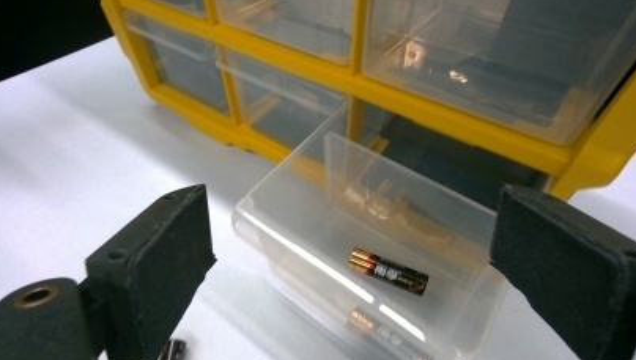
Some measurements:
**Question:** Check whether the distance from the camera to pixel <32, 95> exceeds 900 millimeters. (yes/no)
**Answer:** no

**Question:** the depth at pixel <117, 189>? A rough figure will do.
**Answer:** ~303 millimeters

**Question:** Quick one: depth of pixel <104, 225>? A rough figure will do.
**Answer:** ~277 millimeters

